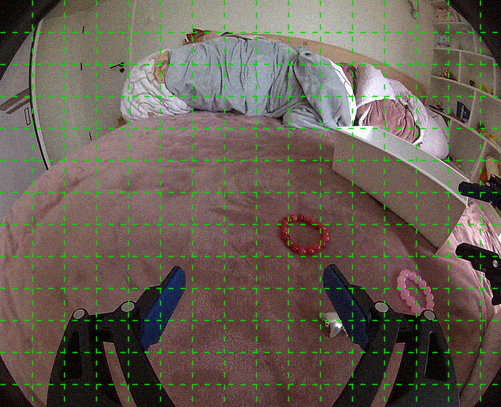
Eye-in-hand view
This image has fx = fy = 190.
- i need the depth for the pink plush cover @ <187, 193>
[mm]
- 313 millimetres
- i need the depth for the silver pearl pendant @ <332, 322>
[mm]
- 145 millimetres
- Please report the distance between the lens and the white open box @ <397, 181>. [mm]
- 251 millimetres
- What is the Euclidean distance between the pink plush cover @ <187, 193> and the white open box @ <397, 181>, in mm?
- 358 millimetres
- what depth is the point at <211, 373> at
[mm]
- 117 millimetres
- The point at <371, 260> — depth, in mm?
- 206 millimetres
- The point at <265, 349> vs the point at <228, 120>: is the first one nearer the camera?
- yes
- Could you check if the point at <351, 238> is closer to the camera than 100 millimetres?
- no
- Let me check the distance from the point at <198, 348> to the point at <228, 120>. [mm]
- 760 millimetres
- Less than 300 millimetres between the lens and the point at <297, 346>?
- yes
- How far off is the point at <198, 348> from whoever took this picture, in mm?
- 133 millimetres
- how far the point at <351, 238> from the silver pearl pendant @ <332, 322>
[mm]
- 128 millimetres
